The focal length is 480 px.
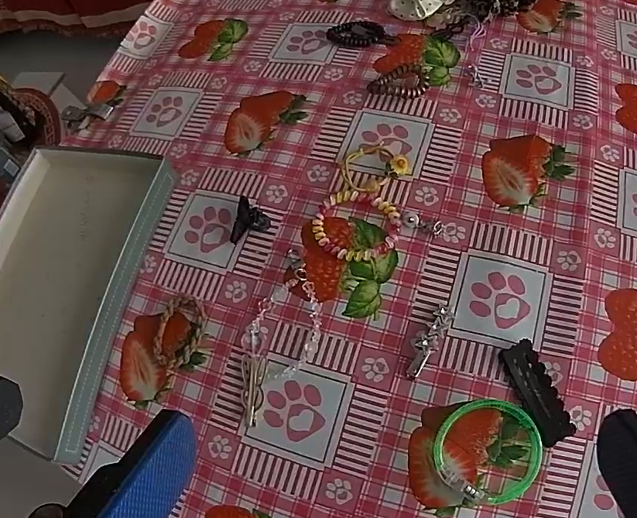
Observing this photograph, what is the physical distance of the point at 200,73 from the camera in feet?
1.688

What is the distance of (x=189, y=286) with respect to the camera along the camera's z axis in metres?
0.401

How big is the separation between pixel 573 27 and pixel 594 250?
292 mm

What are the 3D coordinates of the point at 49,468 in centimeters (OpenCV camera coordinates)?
(-67.7, 48.8, 94.4)

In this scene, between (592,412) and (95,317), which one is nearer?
(592,412)

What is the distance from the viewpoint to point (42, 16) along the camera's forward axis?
140.9 centimetres

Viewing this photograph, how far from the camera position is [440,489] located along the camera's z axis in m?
0.294

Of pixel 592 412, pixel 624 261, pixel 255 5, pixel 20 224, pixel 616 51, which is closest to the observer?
pixel 592 412

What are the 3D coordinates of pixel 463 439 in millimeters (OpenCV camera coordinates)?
(99, 127, 306)

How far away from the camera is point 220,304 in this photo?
0.387 m

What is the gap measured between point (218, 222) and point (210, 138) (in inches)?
4.06

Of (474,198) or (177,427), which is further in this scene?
(474,198)

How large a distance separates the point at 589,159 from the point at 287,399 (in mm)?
332

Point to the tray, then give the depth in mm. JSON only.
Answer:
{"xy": [52, 286], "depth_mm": 428}

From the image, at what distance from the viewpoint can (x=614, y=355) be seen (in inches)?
11.94

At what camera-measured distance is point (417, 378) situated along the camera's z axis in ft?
1.089

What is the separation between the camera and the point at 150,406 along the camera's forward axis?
1.200 ft

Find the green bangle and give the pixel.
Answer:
(489, 452)

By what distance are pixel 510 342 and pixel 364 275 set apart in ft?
0.405
